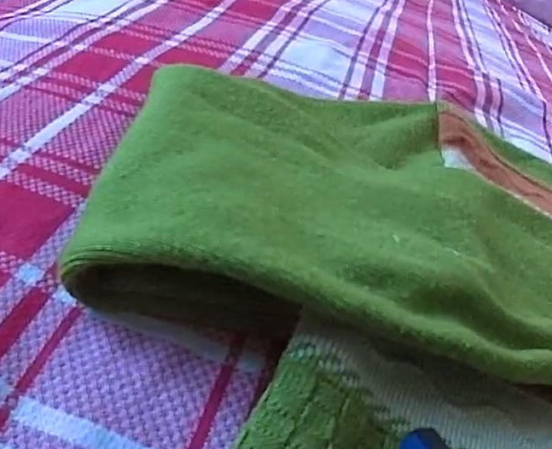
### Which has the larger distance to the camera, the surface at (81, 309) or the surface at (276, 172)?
I'd go with the surface at (276, 172).

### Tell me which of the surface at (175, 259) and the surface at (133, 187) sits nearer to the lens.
Closer: the surface at (175, 259)

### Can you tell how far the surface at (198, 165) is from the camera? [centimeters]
Its depth is about 15.7 cm.

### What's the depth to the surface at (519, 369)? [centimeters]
That's 13.3 cm.

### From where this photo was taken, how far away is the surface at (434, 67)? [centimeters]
It's about 37.8 cm away.

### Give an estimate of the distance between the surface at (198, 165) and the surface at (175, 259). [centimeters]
I get 4.4 cm.

